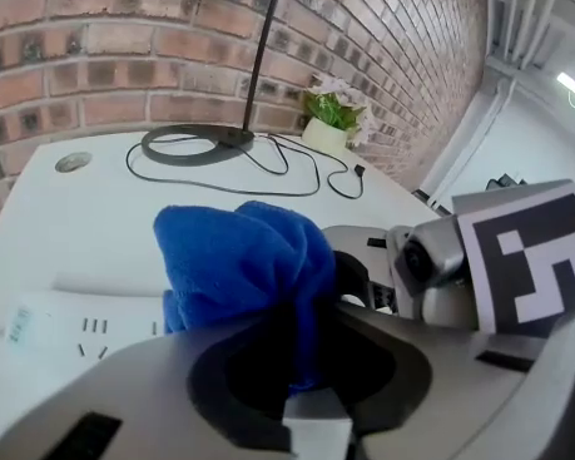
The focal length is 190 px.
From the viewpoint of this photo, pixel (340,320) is 0.081 metres away.
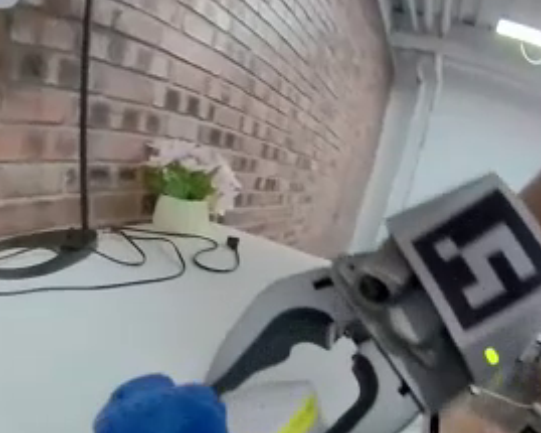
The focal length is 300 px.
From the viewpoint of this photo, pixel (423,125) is 3.314 metres away.
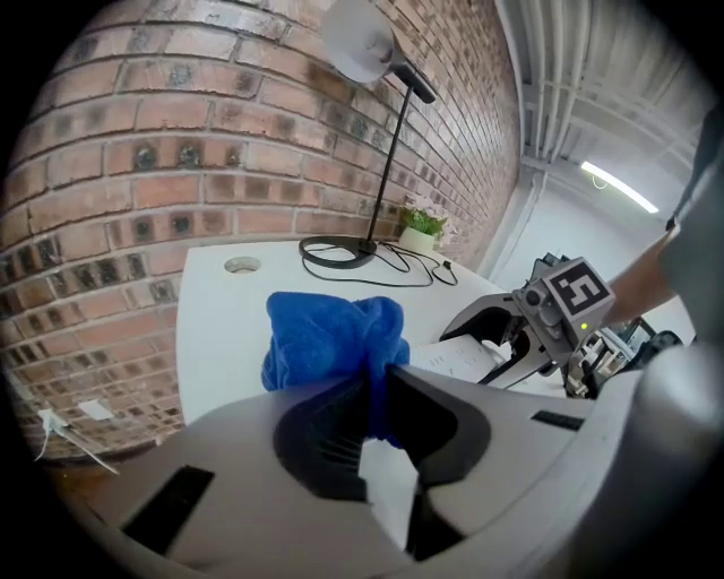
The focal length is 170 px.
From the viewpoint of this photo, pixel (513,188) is 2.310 metres away.
